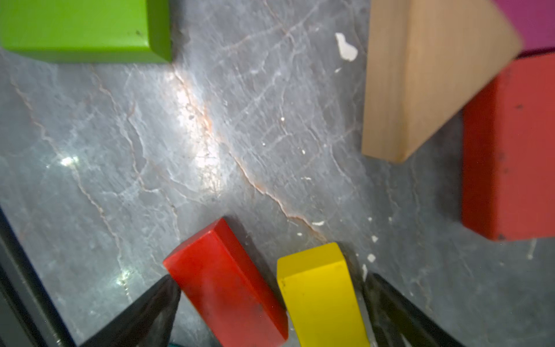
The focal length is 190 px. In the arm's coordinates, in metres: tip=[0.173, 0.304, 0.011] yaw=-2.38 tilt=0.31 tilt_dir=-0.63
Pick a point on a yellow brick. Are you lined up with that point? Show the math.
Yellow brick: pixel (321, 294)
Spot straight below the gripper: (273, 283)
Error right in the image ~ 0.020 m
Error up in the image ~ 0.004 m
Image right, in the arm's axes = (cos(yaw), sin(yaw)) = (cos(-2.38), sin(-2.38)) = (-0.724, -0.690)
Image up, in the arm's axes = (-sin(yaw), cos(yaw)) = (0.690, -0.724)
Move = error right * image right + error up * image up = 0.020 * (-0.724, -0.690) + 0.004 * (0.690, -0.724) = (-0.012, -0.017) m
Goal = tip + move = (0.173, 0.304) + (-0.012, -0.017) = (0.161, 0.287) m
Length of the move = sqrt((-0.012)**2 + (-0.017)**2) = 0.021 m
Lined up (within 0.02 m)? 0.021 >= 0.02, so no
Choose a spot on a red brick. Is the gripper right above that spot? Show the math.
Red brick: pixel (225, 282)
Spot straight below the gripper: (273, 283)
Error right in the image ~ -0.021 m
Error up in the image ~ 0.007 m
Image right, in the arm's axes = (cos(yaw), sin(yaw)) = (cos(-2.38), sin(-2.38)) = (-0.724, -0.690)
Image up, in the arm's axes = (-sin(yaw), cos(yaw)) = (0.690, -0.724)
Move = error right * image right + error up * image up = -0.021 * (-0.724, -0.690) + 0.007 * (0.690, -0.724) = (0.020, 0.009) m
Goal = tip + move = (0.173, 0.304) + (0.020, 0.009) = (0.193, 0.313) m
Length of the move = sqrt(0.020**2 + 0.009**2) = 0.022 m
Lined up (within 0.02 m)? 0.022 >= 0.02, so no
